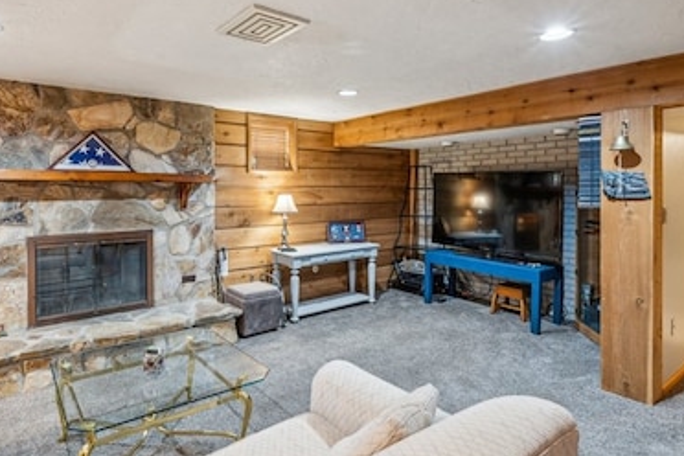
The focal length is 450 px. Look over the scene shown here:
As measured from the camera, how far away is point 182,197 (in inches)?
157

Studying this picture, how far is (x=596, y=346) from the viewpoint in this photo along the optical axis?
13.2ft

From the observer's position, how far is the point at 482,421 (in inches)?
49.4

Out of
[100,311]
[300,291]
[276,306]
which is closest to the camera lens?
[100,311]

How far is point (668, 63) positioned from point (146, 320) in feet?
13.0

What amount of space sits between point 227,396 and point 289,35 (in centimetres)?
183

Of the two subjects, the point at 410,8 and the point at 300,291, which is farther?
the point at 300,291

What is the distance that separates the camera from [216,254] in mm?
4353

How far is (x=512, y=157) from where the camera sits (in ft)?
17.4

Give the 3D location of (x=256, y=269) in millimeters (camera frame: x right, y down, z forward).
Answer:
(-931, 420, 4746)

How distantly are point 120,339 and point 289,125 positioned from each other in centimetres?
270

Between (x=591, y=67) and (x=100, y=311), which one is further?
(x=100, y=311)

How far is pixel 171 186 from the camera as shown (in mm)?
3955

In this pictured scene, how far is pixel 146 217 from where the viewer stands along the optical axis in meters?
3.82

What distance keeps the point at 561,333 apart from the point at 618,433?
1.77 metres

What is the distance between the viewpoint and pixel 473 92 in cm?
355

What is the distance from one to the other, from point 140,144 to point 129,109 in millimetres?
307

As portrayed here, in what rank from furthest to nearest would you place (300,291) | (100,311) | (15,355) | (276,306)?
(300,291) → (276,306) → (100,311) → (15,355)

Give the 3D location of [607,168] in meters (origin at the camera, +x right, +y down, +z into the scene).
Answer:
(1.71, -0.41, 3.01)

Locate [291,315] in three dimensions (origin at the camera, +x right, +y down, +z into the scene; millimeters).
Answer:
(-541, 873, 4642)

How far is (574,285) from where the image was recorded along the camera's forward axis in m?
4.72

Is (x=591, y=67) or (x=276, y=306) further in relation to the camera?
(x=276, y=306)

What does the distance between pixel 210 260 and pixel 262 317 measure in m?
0.74
